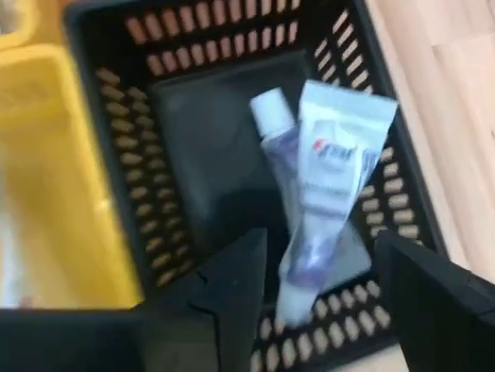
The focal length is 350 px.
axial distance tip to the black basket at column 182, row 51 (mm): 72
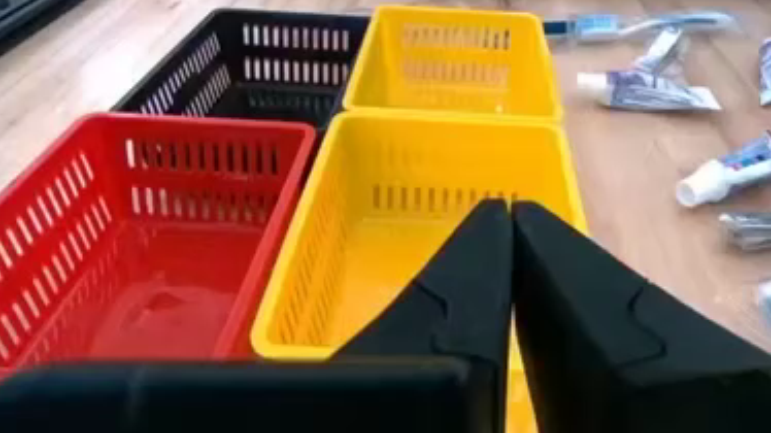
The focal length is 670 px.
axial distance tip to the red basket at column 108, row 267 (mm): 168
